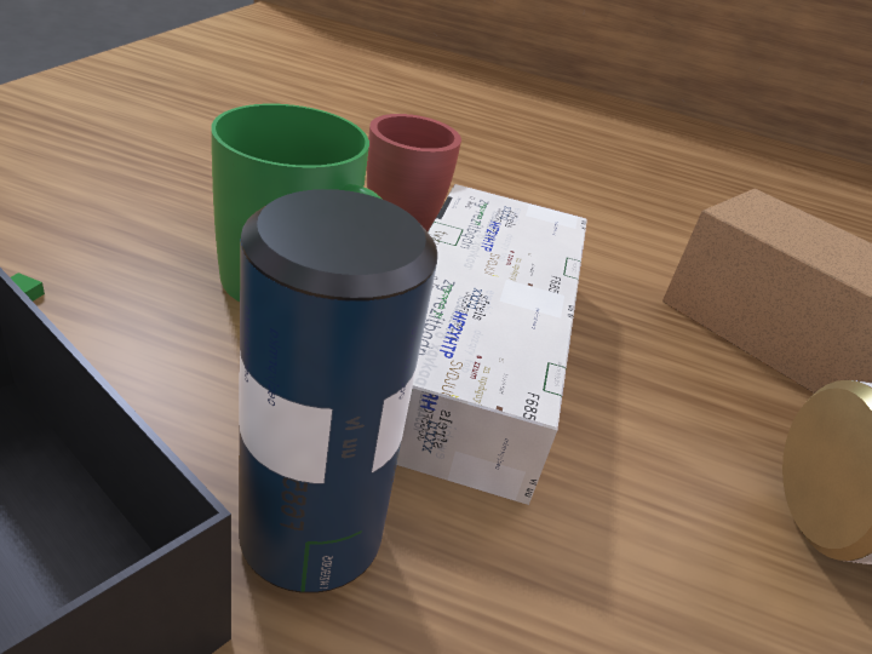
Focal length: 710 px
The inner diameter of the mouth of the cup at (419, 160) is 1.9 inches.
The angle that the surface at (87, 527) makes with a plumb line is 90 degrees.
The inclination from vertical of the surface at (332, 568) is 0 degrees.
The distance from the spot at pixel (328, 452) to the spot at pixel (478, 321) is 5.2 inches.
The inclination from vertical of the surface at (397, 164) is 2 degrees.
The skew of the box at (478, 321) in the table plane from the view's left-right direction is 76 degrees.
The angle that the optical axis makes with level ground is 36 degrees.
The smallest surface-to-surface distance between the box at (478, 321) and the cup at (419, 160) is 0.4 inches.
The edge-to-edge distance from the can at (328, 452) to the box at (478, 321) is 0.8 inches.
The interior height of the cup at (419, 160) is 2.4 inches.
